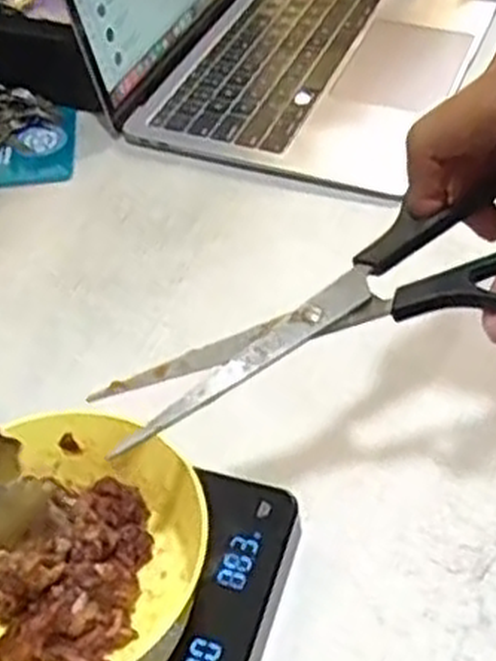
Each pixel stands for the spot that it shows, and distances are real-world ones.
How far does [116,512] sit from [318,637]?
0.315 ft

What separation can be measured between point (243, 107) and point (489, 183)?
0.326m

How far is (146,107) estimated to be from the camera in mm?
636

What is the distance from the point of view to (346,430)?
445 mm

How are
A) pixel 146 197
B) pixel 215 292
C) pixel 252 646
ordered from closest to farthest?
pixel 252 646 < pixel 215 292 < pixel 146 197

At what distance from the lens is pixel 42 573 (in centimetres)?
33.7

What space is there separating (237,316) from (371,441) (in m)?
0.111

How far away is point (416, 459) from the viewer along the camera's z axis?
42.9 centimetres

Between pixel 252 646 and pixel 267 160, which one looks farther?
pixel 267 160

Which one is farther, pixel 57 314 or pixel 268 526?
pixel 57 314

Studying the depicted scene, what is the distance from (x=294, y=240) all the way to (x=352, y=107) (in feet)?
0.456

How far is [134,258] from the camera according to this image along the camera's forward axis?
1.783ft

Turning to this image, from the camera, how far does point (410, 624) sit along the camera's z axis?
0.372 meters

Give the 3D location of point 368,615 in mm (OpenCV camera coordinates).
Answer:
(50, 117, 377)

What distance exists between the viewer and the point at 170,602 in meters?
0.359

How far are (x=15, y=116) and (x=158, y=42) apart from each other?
122mm

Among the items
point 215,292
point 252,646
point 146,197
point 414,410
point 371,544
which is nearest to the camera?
point 252,646

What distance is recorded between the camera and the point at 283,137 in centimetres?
60.6

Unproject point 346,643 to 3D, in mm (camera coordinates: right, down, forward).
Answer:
(40, 126, 370)

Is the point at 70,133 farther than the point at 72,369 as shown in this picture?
Yes

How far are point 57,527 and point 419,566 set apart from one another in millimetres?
154

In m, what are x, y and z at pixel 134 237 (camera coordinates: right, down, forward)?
(-0.072, -0.060, 0.561)

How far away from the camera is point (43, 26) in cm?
72.9
